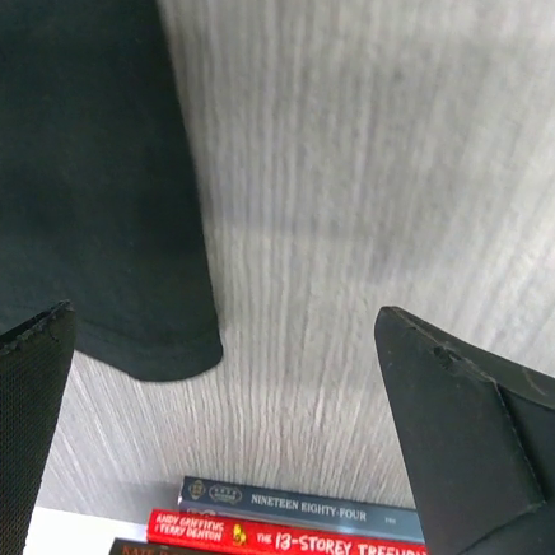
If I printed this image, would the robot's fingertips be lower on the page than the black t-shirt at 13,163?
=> Yes.
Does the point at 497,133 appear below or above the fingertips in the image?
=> The point at 497,133 appears above the fingertips in the image.
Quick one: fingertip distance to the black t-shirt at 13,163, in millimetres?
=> Estimated at 77 mm.
